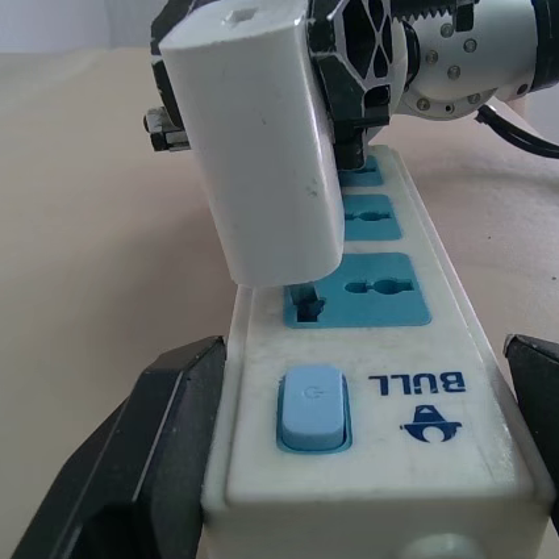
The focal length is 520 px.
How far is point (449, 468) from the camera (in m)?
0.09
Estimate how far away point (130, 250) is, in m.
0.22
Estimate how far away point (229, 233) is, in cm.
10.4
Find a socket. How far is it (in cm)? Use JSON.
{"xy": [355, 293], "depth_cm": 13.2}
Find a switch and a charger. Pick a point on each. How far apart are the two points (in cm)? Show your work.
Switch: pixel (311, 409), depth ≈ 9.2 cm
Charger: pixel (270, 145), depth ≈ 8.8 cm
Gap across the image ≈ 4.6 cm
Depth gap = 9.2 − 8.8 = 0.4 cm
Distance = √(gap across the image² + depth gap²) = √(4.6² + 0.4²) = 4.6 cm
